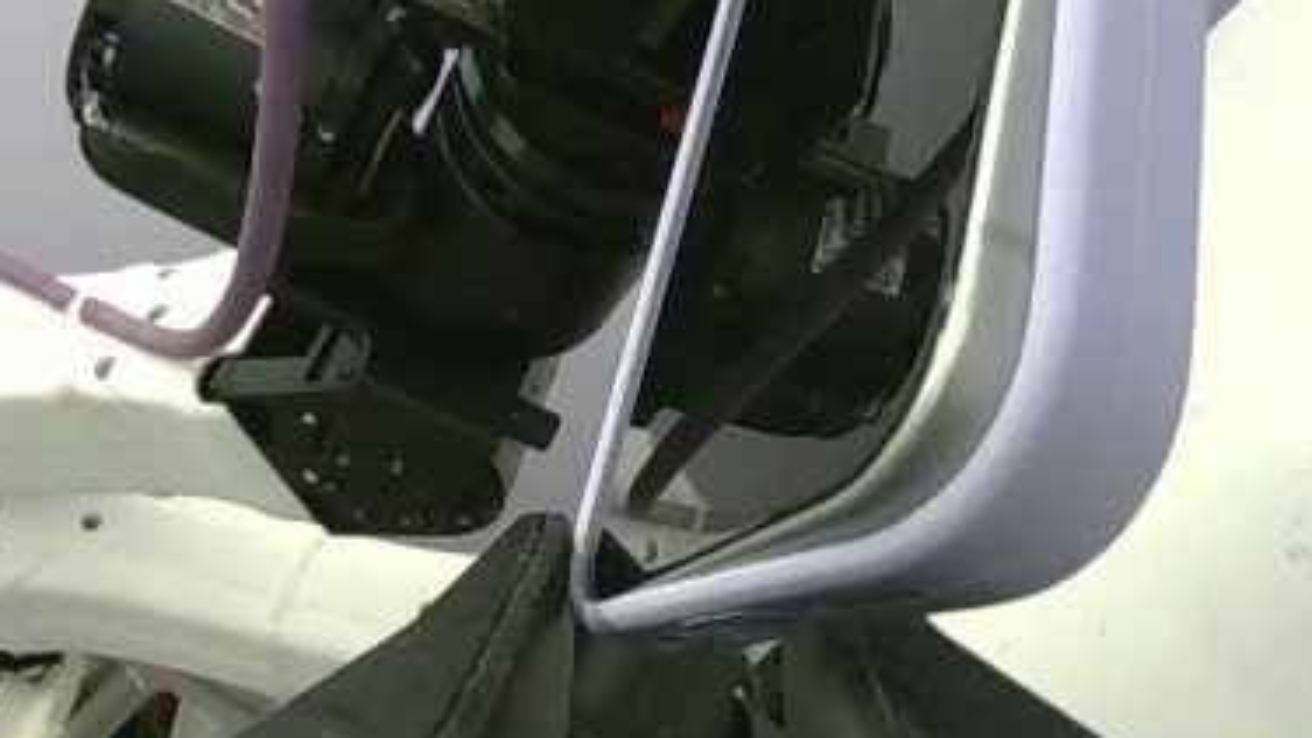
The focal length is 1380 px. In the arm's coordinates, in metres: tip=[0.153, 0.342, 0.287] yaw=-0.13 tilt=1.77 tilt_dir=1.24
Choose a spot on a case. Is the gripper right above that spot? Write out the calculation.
Case: at (1117, 246)
Where the gripper would land: below the image
Offset right in the image ≈ 0.062 m
Offset up in the image ≈ -0.040 m (measured parallel to the ground, though from here the point appears above the landing spot)
Image right, in the arm's axes = (cos(yaw), sin(yaw)) = (cos(-0.13), sin(-0.13)) = (0.992, -0.130)
Image up, in the arm's axes = (-sin(yaw), cos(yaw)) = (0.130, 0.992)
Move = offset right × image right + offset up × image up = 0.062 × (0.992, -0.130) + (-0.040) × (0.130, 0.992) = (0.056, -0.048) m
Target = tip + move = (0.153, 0.342) + (0.056, -0.048) = (0.209, 0.294) m
Length of the move = √(0.056² + (-0.048)²) = 0.074 m
Lined up (within 0.02 m)? 0.074 ≥ 0.02, so no
